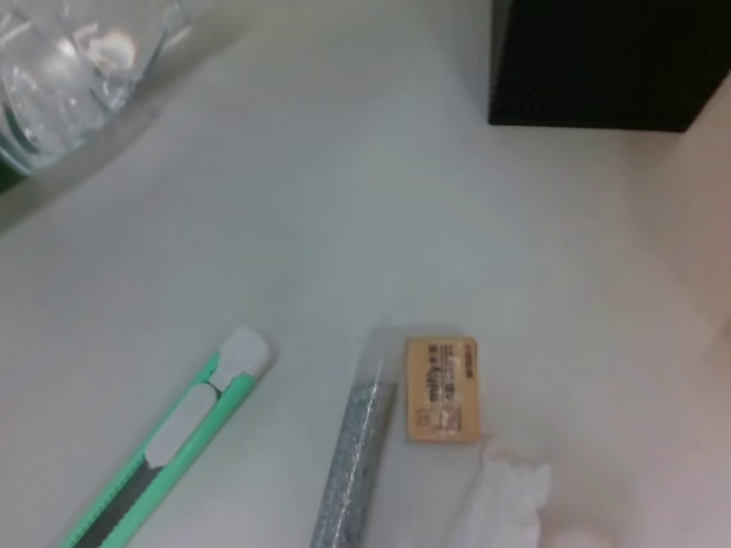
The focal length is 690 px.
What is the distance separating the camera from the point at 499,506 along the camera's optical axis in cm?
20.3

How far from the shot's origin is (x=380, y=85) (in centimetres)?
26.0

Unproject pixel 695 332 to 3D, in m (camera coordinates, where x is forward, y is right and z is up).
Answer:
(0.226, 0.104, -0.019)

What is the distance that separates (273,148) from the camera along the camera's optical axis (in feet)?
0.832

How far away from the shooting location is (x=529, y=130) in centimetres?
25.1

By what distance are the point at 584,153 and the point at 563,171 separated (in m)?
0.010

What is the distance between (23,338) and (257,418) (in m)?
0.085

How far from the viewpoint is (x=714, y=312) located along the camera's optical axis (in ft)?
0.747

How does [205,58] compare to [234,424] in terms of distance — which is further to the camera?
[205,58]

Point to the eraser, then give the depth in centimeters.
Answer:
(443, 388), 21.1 centimeters

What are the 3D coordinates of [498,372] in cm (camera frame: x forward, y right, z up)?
(22.5, 4.1, -3.2)

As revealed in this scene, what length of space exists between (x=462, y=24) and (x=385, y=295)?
0.112 meters

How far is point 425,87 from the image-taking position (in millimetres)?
259

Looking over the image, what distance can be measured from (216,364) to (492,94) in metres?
0.131

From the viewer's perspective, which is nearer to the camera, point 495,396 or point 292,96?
point 495,396

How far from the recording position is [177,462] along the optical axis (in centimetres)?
21.3

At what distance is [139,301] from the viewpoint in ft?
0.779

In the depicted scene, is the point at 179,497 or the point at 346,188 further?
the point at 346,188
